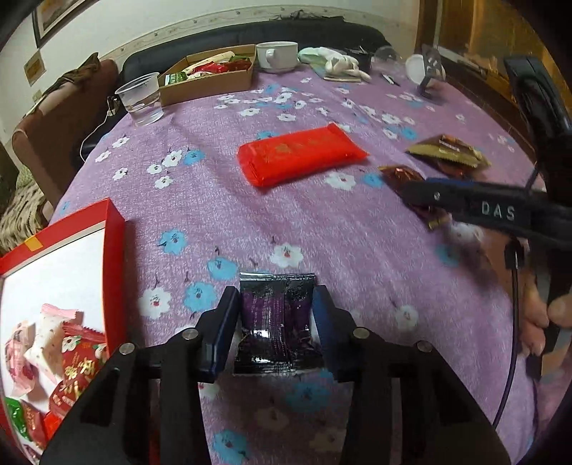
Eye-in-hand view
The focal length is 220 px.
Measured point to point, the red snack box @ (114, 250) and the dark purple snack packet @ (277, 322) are 4.9 inches apart.
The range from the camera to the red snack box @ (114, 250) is 5.1 inches.
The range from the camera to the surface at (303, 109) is 9.4 inches.
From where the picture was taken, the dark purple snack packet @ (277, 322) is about 4.2 inches away.
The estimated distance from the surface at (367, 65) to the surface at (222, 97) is 13.0 inches.
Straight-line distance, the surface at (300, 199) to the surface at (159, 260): 4.5 inches.
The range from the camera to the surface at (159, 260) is 5.6 inches.
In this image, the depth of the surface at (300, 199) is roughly 6.5 inches.
